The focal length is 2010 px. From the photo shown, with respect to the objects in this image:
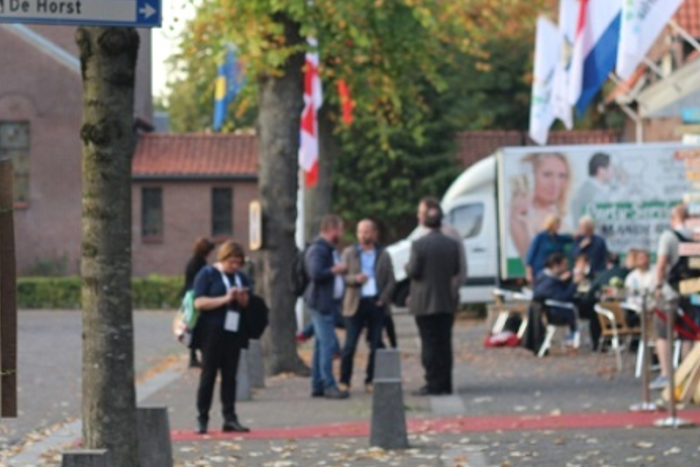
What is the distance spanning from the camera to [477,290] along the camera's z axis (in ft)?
134

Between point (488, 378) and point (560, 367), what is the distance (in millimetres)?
1957

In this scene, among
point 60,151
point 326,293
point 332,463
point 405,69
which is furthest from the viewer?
point 60,151

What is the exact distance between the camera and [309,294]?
2117cm

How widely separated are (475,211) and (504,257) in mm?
4024

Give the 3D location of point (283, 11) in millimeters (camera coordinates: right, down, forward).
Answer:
(-823, -2764, 24961)

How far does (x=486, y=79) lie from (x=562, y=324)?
3948cm

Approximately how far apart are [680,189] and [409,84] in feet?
16.7

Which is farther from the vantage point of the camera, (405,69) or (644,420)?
(405,69)

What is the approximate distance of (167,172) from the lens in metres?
63.3

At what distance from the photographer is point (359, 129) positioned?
203 feet

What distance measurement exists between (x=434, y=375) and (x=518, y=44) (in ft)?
158

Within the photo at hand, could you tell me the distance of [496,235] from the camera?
4063 centimetres

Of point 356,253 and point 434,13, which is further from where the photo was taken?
point 434,13

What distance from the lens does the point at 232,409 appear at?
57.0 feet

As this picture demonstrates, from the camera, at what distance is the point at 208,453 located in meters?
15.8

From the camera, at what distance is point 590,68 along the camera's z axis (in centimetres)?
2872

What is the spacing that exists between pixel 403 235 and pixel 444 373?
142 feet

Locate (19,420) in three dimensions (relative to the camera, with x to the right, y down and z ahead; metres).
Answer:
(-3.16, 1.79, 19.14)

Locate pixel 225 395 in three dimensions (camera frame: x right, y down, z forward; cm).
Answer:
(-107, 140, 1735)

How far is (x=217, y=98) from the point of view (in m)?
33.1

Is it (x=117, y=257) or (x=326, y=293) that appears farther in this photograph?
(x=326, y=293)

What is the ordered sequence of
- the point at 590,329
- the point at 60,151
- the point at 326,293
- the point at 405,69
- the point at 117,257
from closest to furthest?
1. the point at 117,257
2. the point at 326,293
3. the point at 590,329
4. the point at 405,69
5. the point at 60,151
